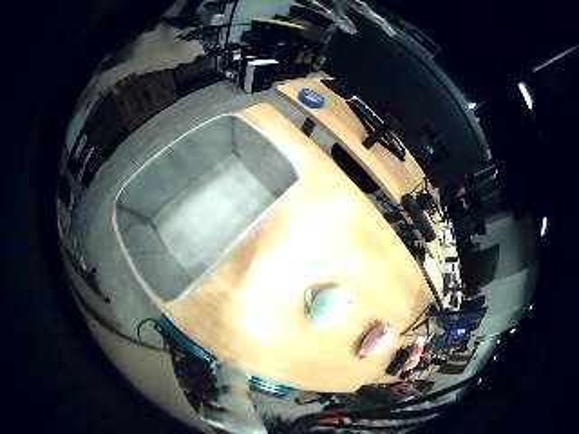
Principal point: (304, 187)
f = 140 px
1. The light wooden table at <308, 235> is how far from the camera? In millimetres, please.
395 mm.
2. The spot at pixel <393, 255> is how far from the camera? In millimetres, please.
497 mm.
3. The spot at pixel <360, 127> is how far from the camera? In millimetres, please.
595 mm.
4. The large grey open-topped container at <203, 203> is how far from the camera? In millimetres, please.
311 mm.
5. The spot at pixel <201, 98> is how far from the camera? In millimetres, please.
1248 mm.
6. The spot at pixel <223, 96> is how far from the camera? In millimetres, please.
1373 mm.
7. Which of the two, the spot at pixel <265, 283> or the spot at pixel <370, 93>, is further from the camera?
The spot at pixel <370, 93>.
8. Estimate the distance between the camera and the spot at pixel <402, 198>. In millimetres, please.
522 mm.
